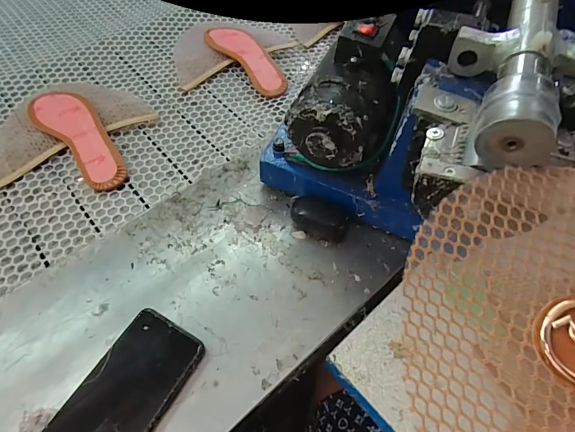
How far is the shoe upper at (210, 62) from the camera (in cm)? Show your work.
Opposite edges: (179, 87), (294, 40)
Real size ≈ 22.8 cm
Size in pixels = √((294 − 179)² + (87 − 40)²) = 124 px
Focal length ≈ 350 px
Distance from the camera = focal length × real size / size in pixels = 350 × 22.8 / 124 = 64.4 cm
